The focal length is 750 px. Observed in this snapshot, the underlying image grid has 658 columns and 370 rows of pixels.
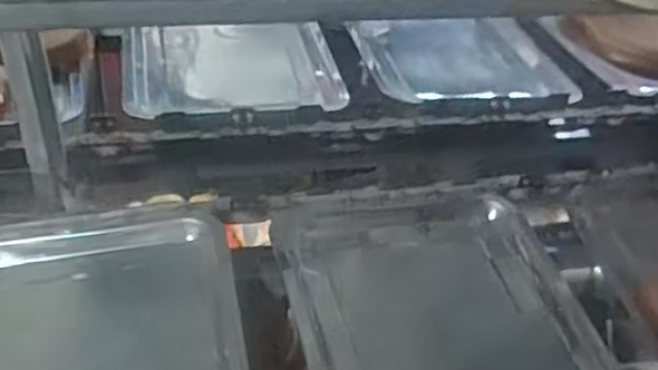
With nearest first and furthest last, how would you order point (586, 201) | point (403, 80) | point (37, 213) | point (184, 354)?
point (184, 354)
point (37, 213)
point (586, 201)
point (403, 80)

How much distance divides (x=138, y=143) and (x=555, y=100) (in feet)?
1.692

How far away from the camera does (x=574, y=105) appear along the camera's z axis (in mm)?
985

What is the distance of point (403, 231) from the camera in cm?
76.6

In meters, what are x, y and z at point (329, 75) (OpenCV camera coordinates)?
(-0.001, -0.141, 0.995)

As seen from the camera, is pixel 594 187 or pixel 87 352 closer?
pixel 87 352

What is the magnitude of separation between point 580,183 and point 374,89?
27.0 cm

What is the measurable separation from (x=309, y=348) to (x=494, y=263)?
23.7 centimetres

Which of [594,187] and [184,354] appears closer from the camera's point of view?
[184,354]

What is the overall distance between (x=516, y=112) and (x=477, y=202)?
0.659 feet

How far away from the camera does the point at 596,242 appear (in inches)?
32.10

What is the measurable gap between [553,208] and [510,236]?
0.306 ft

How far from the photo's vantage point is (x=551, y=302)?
699 mm

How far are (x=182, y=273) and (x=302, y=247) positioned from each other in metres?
0.123

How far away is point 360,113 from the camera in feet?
2.946

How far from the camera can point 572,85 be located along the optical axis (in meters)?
1.041

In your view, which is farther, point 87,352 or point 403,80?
point 403,80

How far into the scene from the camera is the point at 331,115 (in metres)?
0.892

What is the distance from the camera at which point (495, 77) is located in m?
1.073

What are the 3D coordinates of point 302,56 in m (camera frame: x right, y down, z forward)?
(-0.038, -0.175, 1.047)

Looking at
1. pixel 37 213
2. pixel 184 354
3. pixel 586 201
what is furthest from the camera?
pixel 586 201

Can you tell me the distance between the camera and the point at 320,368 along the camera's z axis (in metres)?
0.600

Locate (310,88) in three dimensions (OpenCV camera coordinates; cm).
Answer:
(-2.6, -12.4, 99.0)
